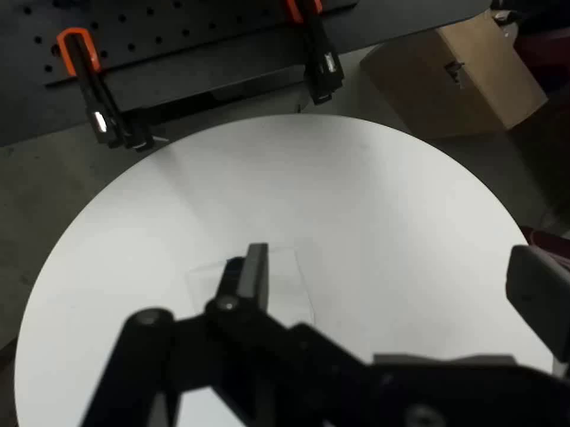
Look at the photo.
- Let me know the depth of the cloth located at 288,286. Report lengths in inches. Reply in plain English.
- Depth: 28.1 in.
- Let me know the depth of the table located at 351,178. Report lengths in inches. Reply in plain English.
- Depth: 28.1 in.
- Let me know the depth of pixel 186,380. Report lengths in inches. Reply in plain English.
- Depth: 4.4 in.
